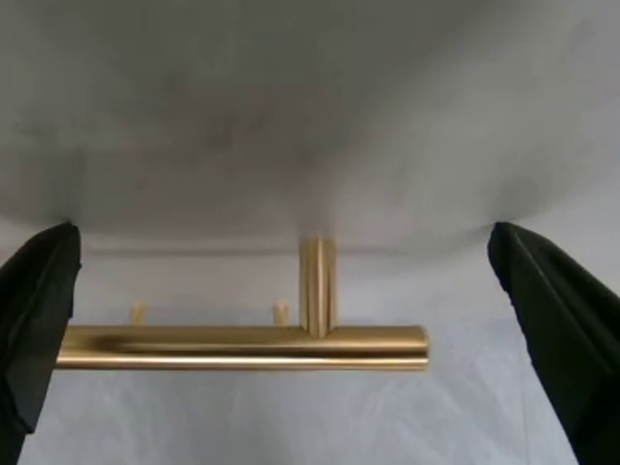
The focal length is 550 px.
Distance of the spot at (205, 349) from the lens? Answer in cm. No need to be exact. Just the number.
15

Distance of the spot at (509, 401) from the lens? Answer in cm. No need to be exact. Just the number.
59

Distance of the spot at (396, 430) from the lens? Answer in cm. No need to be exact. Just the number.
57

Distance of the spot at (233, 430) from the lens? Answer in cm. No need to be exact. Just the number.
55

